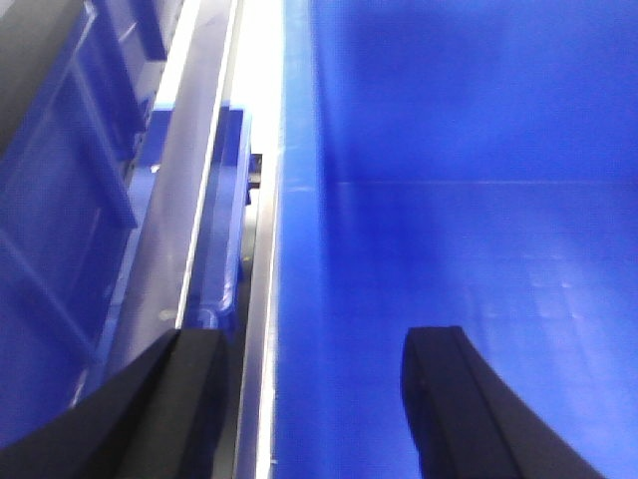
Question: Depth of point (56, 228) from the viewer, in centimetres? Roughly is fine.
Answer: 24

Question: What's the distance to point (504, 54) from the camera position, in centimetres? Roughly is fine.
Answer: 28

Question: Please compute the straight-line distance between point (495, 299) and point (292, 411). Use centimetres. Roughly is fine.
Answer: 23

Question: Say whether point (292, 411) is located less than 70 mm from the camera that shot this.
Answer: No.

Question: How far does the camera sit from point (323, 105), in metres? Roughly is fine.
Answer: 0.31

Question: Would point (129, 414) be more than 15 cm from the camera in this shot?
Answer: No.

